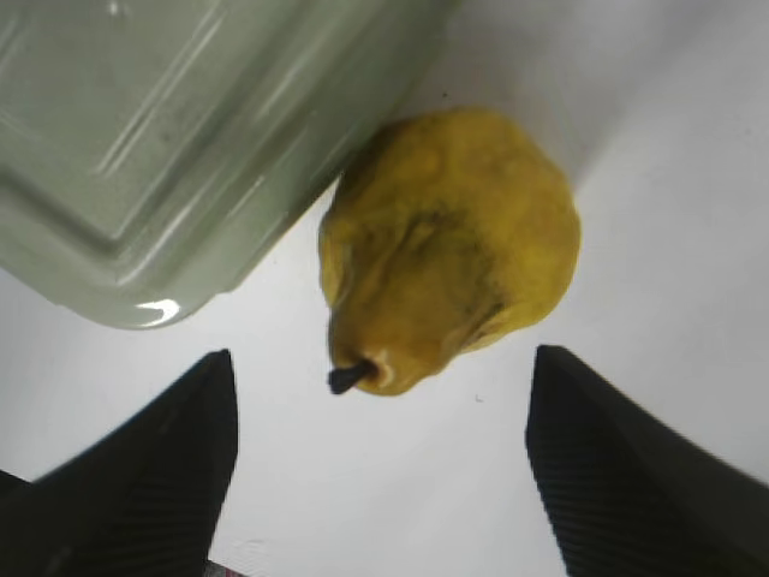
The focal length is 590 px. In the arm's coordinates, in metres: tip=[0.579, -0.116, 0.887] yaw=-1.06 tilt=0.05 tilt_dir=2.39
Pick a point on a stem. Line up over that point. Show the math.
Stem: pixel (349, 378)
Spot straight below the gripper: (382, 370)
Gap right in the image ≈ -0.008 m
Gap up in the image ≈ 0.000 m
Image right, in the arm's axes = (cos(yaw), sin(yaw)) = (cos(-1.06), sin(-1.06)) = (0.489, -0.872)
Image up, in the arm's axes = (-sin(yaw), cos(yaw)) = (0.872, 0.489)
Move = gap right · image right + gap up · image up = -0.008 · (0.489, -0.872) + 0.000 · (0.872, 0.489) = (-0.004, 0.007) m
New position = tip + move = (0.579, -0.116) + (-0.004, 0.007) = (0.575, -0.109) m
Length of the move = √((-0.004)² + 0.007²) = 0.008 m
Lined up to begin with (within 0.02 m)? 0.008 < 0.02, so yes
